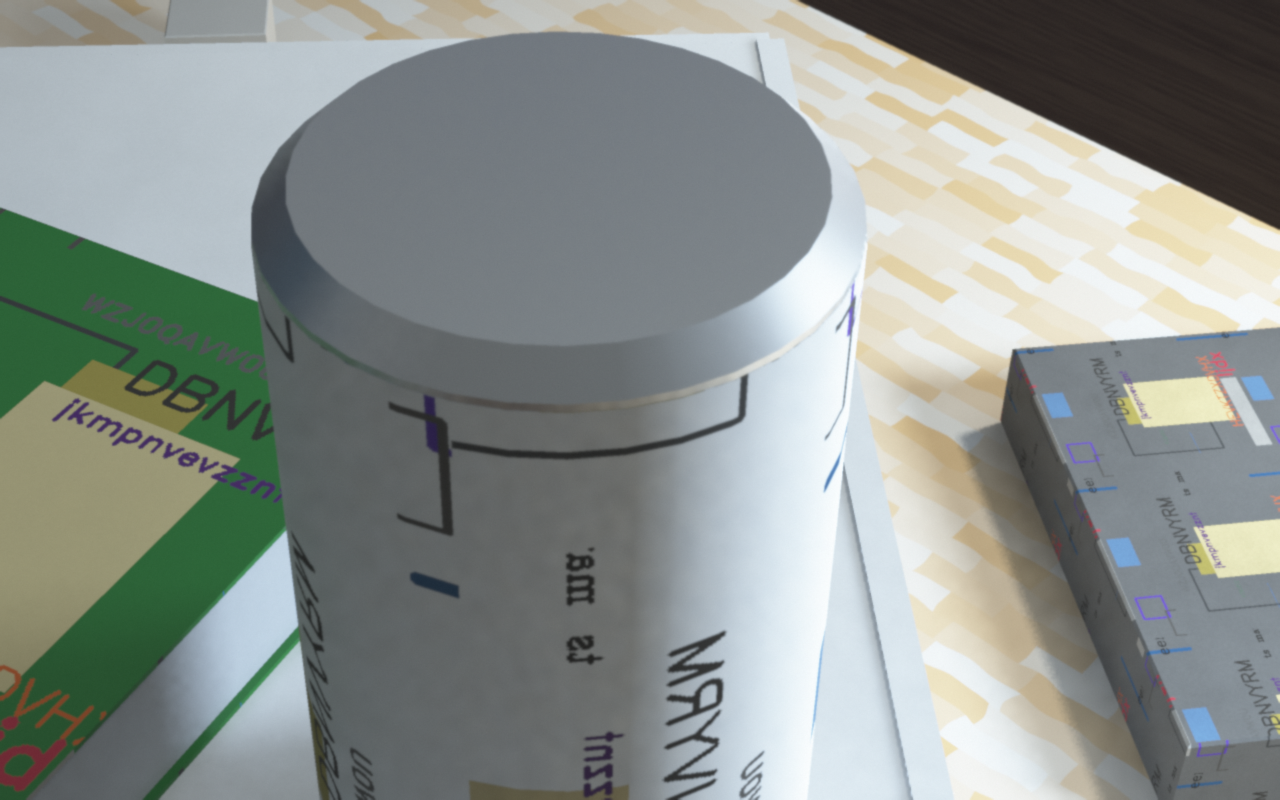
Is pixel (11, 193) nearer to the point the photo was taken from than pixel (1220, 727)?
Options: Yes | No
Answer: Yes
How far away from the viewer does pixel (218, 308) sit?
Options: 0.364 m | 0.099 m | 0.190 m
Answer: 0.364 m
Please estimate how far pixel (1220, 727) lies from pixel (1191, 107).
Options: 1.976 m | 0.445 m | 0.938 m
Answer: 1.976 m
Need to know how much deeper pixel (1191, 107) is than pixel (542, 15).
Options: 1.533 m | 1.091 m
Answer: 1.533 m
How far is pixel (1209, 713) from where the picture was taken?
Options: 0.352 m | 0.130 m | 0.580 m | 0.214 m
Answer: 0.580 m
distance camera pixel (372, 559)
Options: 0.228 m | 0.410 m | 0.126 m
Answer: 0.228 m
